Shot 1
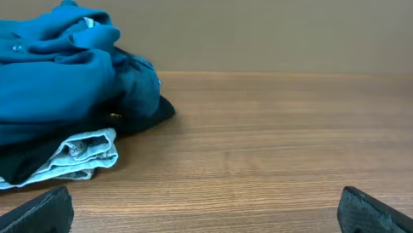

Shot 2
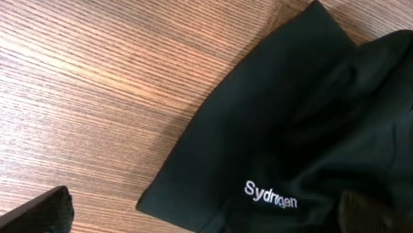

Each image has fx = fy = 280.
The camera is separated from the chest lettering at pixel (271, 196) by 9.1 inches.
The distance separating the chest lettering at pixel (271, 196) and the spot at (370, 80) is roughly 4.7 inches.
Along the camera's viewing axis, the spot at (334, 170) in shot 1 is 14.6 inches out.
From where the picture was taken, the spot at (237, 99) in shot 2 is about 7.9 inches away.
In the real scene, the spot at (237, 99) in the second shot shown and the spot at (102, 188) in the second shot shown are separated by 5.0 inches, point to point.
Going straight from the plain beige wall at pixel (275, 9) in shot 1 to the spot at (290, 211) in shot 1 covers 16.3 inches.
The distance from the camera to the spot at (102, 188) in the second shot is 8.6 inches.
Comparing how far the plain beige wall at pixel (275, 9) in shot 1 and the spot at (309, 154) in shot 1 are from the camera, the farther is the plain beige wall at pixel (275, 9) in shot 1.
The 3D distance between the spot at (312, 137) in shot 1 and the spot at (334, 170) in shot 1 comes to 2.9 inches.
